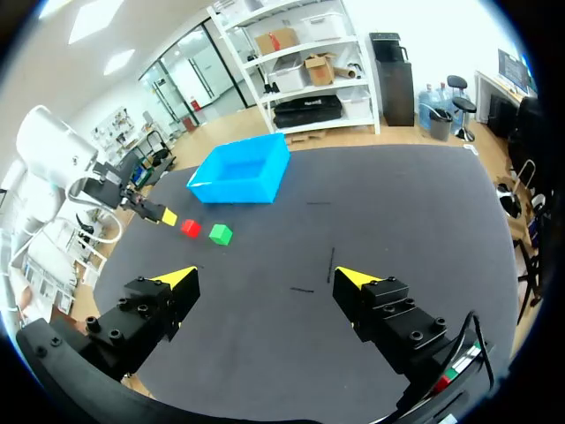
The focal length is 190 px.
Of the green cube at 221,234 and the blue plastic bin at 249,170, the green cube is less tall.
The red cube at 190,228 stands 2.7 cm high.
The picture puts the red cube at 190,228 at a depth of 40.0 cm.
